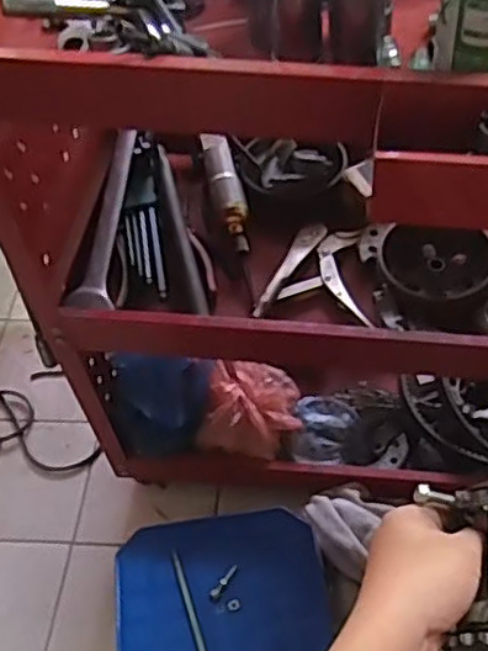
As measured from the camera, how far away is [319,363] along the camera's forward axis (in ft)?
3.93

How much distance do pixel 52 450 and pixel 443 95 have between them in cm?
87.7

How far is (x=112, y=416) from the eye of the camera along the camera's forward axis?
1.06m

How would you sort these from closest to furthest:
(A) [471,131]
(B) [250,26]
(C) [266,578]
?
(A) [471,131] < (B) [250,26] < (C) [266,578]

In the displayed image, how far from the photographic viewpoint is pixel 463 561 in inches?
17.97

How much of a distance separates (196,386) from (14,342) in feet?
1.51

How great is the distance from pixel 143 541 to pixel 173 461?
0.778ft

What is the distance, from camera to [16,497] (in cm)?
118.6

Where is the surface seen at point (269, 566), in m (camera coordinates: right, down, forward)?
(0.027, 0.255, 0.812)

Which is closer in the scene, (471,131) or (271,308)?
(471,131)

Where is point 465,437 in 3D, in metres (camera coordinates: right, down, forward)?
(0.302, 0.153, 1.035)

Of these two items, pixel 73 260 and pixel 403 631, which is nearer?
pixel 403 631

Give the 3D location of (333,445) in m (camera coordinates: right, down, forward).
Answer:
(0.123, 0.167, 1.063)

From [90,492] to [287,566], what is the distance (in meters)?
0.45

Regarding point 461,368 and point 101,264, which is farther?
point 461,368

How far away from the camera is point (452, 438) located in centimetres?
104.2

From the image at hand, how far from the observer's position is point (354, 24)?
592mm

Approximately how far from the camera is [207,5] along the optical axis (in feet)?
2.43

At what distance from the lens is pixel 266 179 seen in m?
0.99

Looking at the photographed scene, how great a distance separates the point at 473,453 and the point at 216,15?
62.9 cm

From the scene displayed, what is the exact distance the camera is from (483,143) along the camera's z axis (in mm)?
545

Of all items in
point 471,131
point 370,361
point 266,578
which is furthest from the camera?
point 370,361

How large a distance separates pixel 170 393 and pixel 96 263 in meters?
0.20
